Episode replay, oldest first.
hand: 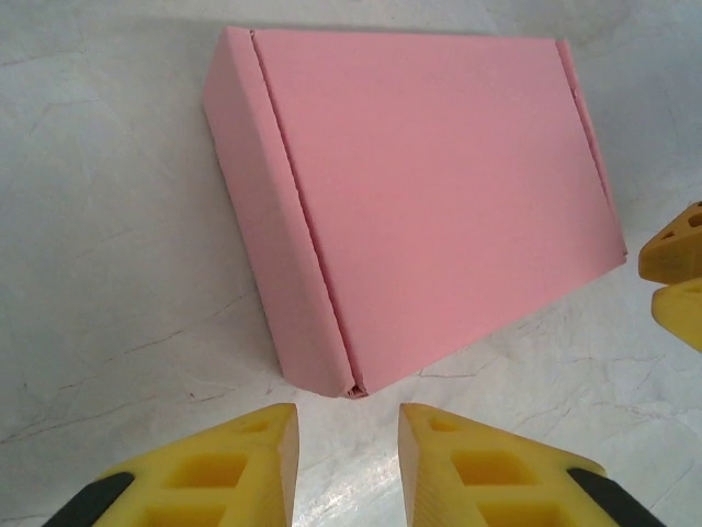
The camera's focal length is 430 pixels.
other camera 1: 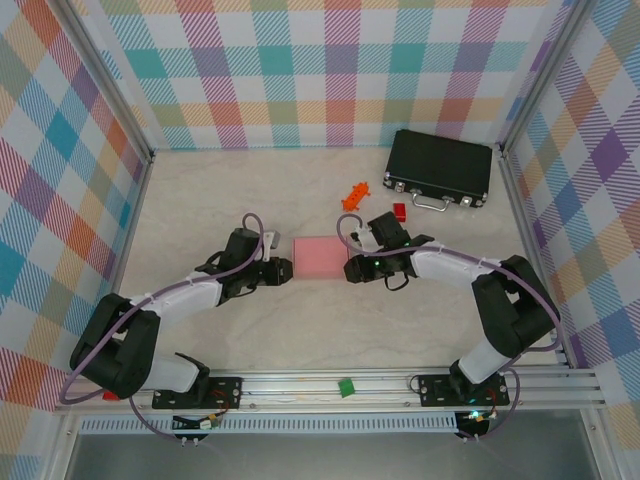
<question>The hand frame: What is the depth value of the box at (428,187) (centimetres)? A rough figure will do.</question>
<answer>about 13cm</answer>
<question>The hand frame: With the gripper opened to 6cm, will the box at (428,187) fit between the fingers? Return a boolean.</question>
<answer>false</answer>
